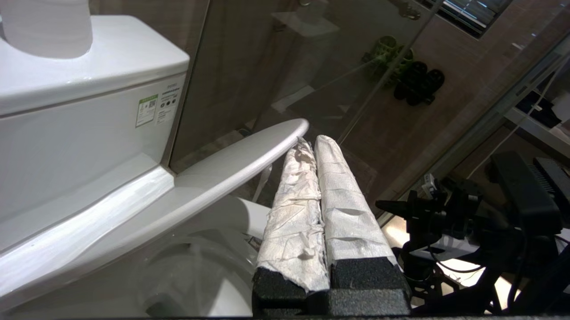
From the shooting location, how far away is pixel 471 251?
2.095 ft

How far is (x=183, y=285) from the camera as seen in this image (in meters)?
0.60

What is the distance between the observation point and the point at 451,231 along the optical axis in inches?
25.64

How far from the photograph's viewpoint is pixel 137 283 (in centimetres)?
54.6
